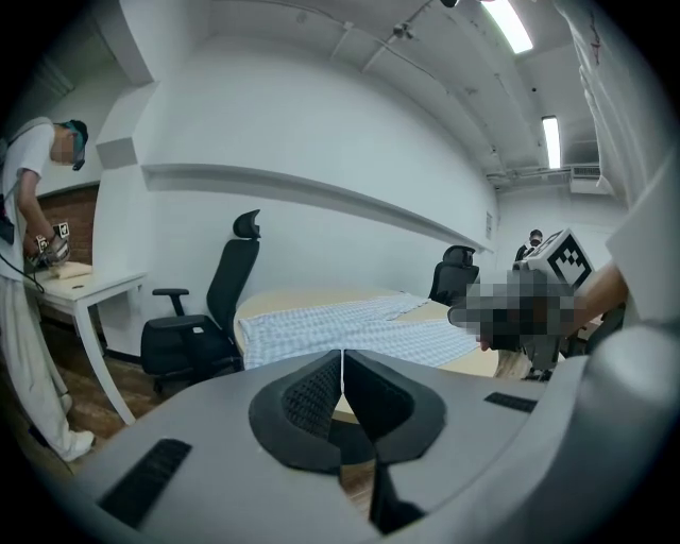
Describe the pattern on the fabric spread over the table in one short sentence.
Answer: The fabric has a light blue and white checked pattern.
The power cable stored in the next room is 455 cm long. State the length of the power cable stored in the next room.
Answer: 455 cm
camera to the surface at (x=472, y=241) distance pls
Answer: 7.8 feet.
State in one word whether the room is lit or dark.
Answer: Lit
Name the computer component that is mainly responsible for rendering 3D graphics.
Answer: The graphics card (GPU)
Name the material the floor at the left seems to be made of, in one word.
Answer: Wood
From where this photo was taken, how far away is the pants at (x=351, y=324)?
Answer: 1.5 feet.
